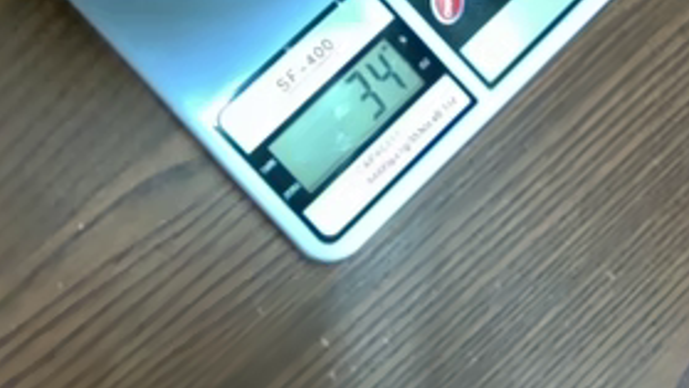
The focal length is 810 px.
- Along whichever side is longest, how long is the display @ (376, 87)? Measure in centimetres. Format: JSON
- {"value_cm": 5.2}
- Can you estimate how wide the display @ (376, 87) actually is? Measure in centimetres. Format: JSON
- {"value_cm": 2.0}
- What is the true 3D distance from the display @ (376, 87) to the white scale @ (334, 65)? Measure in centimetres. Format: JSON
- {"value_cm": 1.5}
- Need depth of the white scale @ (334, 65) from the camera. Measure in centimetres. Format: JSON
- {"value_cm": 25.7}
